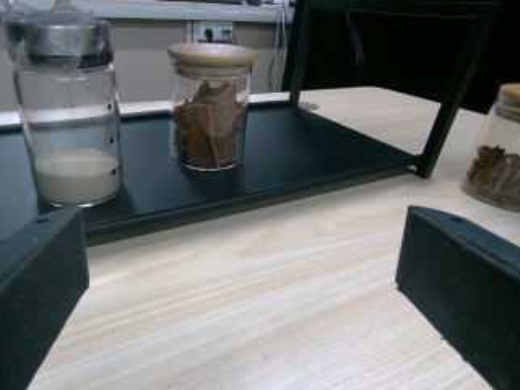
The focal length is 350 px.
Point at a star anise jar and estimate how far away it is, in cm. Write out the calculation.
Location: (511, 174)
Edges: (508, 85), (508, 208)
Span in the image = 208 − 85 = 123 px
Physical span ≈ 9.4 cm
Depth = focal length × physical span ÷ span in the image = 350 × 9.4 ÷ 123 = 26.7 cm
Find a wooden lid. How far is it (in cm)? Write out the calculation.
Location: (202, 54)
Edges: (169, 55), (255, 55)
Span in the image = 255 − 169 = 86 px
Physical span ≈ 6.3 cm
Depth = focal length × physical span ÷ span in the image = 350 × 6.3 ÷ 86 = 25.6 cm
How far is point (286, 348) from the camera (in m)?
0.155
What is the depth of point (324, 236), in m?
0.231
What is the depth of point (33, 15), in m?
0.178
